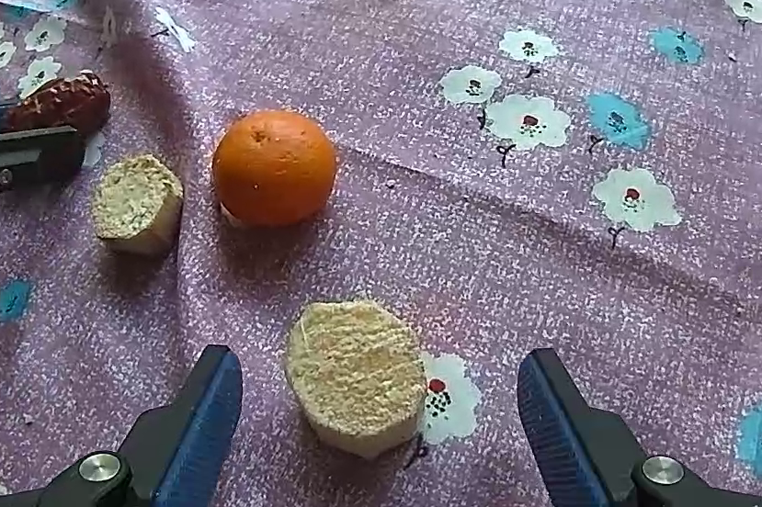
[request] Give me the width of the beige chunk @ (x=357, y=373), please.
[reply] about 1.2 inches
